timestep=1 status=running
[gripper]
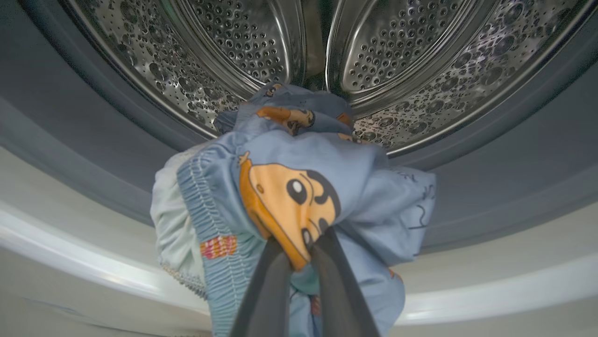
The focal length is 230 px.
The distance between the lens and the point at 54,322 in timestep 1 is 18 centimeters.
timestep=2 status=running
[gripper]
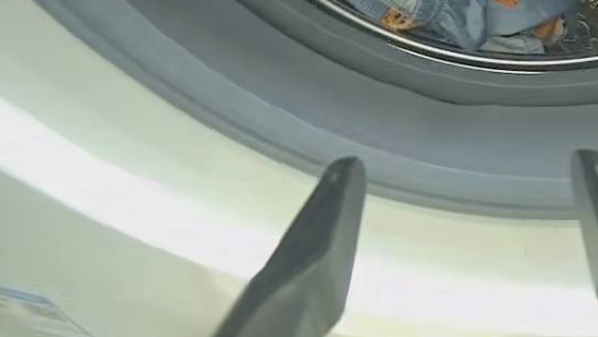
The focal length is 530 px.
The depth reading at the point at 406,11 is 23 centimeters.
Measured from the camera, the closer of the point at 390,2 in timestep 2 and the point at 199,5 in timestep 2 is the point at 199,5 in timestep 2.
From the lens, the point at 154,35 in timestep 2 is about 19 centimeters away.
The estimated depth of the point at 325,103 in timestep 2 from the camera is 21 centimeters.
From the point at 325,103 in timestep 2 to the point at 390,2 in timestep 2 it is 7 centimeters.
